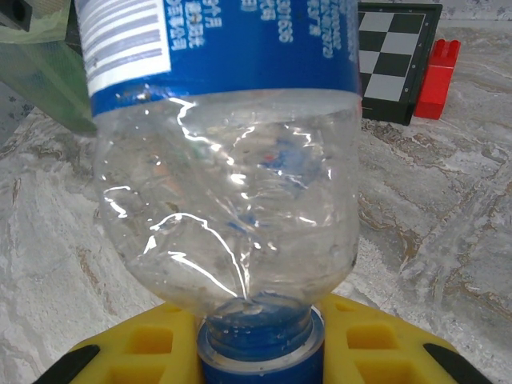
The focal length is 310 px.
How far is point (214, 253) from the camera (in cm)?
6.1
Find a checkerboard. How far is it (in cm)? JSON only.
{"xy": [396, 60], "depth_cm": 39.9}
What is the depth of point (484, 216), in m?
0.325
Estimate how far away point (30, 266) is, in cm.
44.1
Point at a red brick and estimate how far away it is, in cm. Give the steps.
Pixel: (443, 69)
Edges: (425, 75), (449, 82)
Apparent span = sqrt((449 - 425)**2 + (82 - 75)**2) = 25 px
True span ~ 3.0 cm
Distance = focal length * true span / apparent span = 310 * 3.0 / 25 = 37.2 cm
